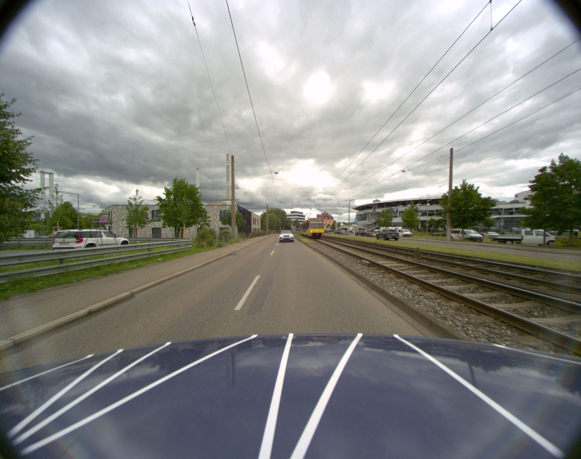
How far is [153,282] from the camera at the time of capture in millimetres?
6703

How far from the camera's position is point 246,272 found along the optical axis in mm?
8288

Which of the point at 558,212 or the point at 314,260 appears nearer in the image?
the point at 314,260

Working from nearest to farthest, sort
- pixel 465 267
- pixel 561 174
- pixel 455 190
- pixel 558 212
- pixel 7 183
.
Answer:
pixel 7 183 < pixel 465 267 < pixel 561 174 < pixel 558 212 < pixel 455 190

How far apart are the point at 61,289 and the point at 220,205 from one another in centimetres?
4143

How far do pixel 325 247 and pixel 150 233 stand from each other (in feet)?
141

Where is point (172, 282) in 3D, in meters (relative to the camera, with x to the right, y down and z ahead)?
(-4.09, 1.73, 6.99)

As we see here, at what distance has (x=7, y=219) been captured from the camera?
5723mm

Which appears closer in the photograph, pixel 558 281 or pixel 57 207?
pixel 558 281

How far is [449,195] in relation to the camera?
28383 mm

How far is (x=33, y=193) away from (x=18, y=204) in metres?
0.48

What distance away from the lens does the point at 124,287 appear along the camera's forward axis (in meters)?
6.01

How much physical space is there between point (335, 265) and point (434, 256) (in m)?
6.72

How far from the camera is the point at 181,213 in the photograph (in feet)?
82.8

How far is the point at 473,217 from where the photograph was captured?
26.3 metres

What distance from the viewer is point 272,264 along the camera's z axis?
1004 centimetres

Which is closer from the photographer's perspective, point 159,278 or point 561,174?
point 159,278

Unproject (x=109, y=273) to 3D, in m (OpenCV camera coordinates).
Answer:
(-6.77, 1.53, 7.59)

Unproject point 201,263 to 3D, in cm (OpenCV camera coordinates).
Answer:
(-461, 162, 1049)

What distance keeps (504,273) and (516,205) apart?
292 ft

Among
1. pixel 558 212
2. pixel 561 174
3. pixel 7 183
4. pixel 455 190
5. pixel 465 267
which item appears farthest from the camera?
pixel 455 190

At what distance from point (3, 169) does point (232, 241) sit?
715 inches

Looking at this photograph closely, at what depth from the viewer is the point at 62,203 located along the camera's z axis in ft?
62.9
